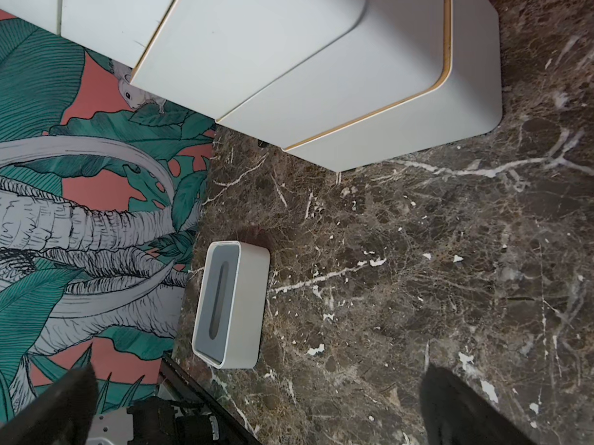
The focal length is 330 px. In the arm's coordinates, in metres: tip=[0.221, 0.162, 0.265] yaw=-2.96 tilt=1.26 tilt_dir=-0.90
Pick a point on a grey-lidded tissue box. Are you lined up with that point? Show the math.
Grey-lidded tissue box: at (228, 302)
Where the gripper would land if it went straight down: (569, 397)
Offset right in the image ≈ -0.360 m
Offset up in the image ≈ 0.121 m
Image right, in the arm's axes = (cos(yaw), sin(yaw)) = (cos(-2.96), sin(-2.96)) = (-0.984, -0.181)
Image up, in the arm's axes = (-sin(yaw), cos(yaw)) = (0.181, -0.984)
Move = offset right · image right + offset up · image up = -0.360 · (-0.984, -0.181) + 0.121 · (0.181, -0.984) = (0.376, -0.054) m
Goal = tip + move = (0.221, 0.162) + (0.376, -0.054) = (0.597, 0.108) m
Length of the move = √(0.376² + (-0.054)²) = 0.380 m
Lined up (within 0.02 m)? 0.380 ≥ 0.02, so no
